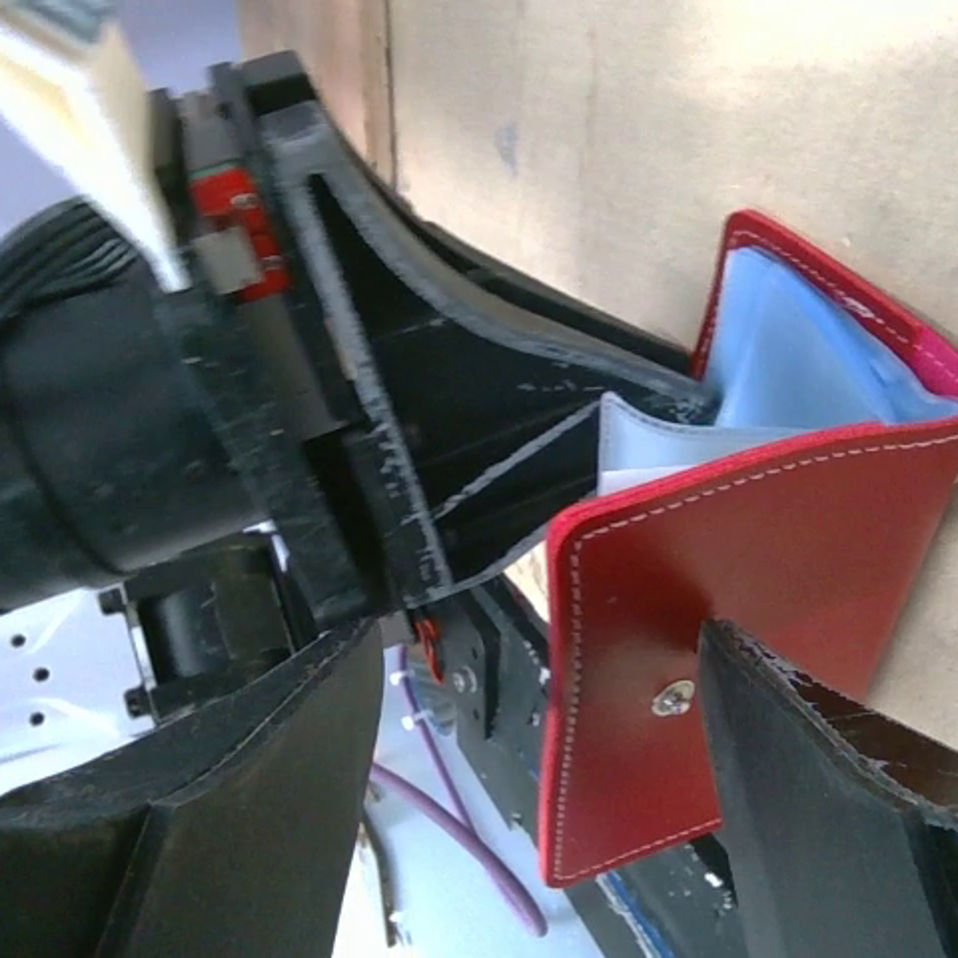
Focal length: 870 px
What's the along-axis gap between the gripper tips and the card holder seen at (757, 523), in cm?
Around 0.5 centimetres
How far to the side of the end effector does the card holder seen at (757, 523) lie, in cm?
3.4 centimetres right
